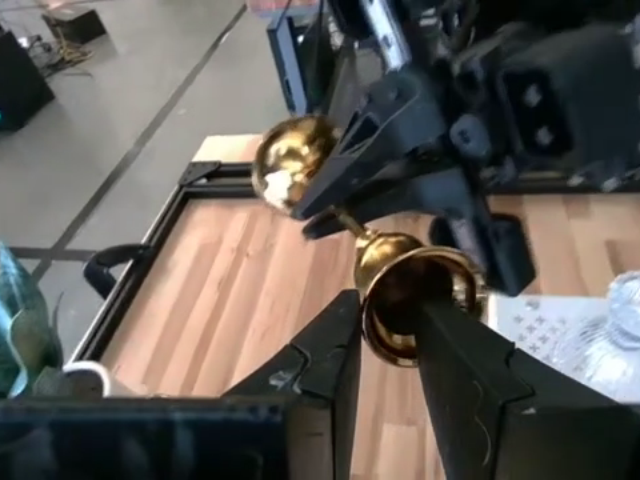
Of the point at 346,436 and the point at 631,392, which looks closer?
the point at 346,436

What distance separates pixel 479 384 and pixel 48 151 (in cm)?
348.2

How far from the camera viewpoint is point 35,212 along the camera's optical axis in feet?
8.200

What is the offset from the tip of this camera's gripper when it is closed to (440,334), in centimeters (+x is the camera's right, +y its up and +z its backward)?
(0.5, 0.2, 2.7)

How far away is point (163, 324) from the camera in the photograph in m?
0.595

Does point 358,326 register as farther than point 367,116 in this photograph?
No

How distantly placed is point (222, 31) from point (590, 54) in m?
4.315

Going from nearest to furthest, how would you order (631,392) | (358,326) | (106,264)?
(358,326) < (631,392) < (106,264)

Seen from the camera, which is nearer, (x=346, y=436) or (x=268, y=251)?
(x=346, y=436)

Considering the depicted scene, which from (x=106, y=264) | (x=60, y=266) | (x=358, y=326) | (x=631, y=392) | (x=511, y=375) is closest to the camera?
(x=511, y=375)

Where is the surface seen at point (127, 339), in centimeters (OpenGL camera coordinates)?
(-25.4, -13.2, -58.8)

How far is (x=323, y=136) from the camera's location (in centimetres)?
22.2

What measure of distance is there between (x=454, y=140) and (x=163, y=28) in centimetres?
477.3

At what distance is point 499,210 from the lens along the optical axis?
2.063 ft

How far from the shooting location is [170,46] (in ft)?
12.866

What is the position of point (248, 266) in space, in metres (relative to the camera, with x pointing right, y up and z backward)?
(-0.103, -0.038, -0.643)

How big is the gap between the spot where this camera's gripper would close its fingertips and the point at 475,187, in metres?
0.120

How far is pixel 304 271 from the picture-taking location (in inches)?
24.28

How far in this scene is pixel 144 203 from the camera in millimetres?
2358

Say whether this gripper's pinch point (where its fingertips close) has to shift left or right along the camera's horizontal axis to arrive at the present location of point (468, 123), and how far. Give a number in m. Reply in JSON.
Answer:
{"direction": "right", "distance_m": 0.050}

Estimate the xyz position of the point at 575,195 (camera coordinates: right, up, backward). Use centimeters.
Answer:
(38.3, 6.7, -61.9)

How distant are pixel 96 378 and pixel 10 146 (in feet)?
10.989

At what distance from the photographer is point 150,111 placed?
10.157ft

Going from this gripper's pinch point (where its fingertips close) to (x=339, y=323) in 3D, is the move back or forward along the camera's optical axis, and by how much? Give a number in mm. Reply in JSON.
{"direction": "back", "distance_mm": 24}

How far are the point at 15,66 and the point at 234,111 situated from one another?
172.7 cm

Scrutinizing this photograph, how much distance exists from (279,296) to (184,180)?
0.325 meters

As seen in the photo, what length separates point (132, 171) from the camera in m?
2.601
